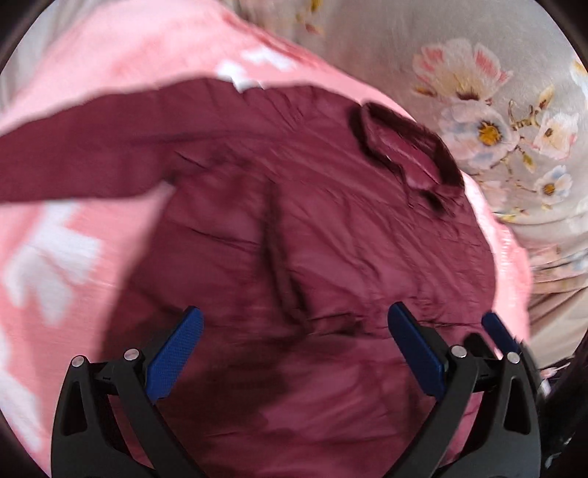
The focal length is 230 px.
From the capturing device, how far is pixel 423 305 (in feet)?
0.64

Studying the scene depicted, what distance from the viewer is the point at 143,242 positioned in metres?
0.14

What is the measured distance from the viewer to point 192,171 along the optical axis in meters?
0.16

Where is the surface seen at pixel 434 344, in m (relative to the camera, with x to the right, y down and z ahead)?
(0.055, 0.041, 0.068)

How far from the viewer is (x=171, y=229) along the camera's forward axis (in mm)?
139

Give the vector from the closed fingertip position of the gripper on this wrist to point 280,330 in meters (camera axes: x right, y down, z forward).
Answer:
(-0.008, 0.024, 0.007)

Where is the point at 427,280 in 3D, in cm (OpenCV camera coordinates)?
(14.9, 4.7, 21.5)

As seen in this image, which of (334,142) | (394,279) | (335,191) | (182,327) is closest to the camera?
(182,327)

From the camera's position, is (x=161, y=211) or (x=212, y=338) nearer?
(x=212, y=338)

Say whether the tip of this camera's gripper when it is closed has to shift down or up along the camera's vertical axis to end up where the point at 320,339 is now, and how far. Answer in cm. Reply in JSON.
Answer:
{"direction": "down", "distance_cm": 3.5}

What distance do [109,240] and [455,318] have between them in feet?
1.17

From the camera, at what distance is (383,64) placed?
12.99 inches

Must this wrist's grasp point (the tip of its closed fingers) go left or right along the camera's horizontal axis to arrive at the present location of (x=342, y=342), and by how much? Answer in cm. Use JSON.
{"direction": "right", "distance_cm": 3.5}

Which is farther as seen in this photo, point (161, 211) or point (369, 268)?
point (369, 268)

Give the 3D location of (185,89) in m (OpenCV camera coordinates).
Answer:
(-0.122, -0.168, 0.193)

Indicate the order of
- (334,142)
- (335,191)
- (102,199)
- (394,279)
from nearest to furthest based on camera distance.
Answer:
1. (102,199)
2. (394,279)
3. (335,191)
4. (334,142)

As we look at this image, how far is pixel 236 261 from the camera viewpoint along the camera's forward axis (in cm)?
15.0

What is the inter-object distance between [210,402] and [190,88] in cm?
28.9

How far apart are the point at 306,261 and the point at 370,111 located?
0.27m

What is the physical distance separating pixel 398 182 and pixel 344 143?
0.09 meters

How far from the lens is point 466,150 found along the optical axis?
42.0 cm

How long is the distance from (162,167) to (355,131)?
254mm

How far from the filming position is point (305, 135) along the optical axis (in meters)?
0.24

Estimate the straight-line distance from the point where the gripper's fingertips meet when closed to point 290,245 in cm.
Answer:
4.2

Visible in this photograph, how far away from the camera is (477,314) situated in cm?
23.2

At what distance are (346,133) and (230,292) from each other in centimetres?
25.3

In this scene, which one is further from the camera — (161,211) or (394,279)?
(394,279)
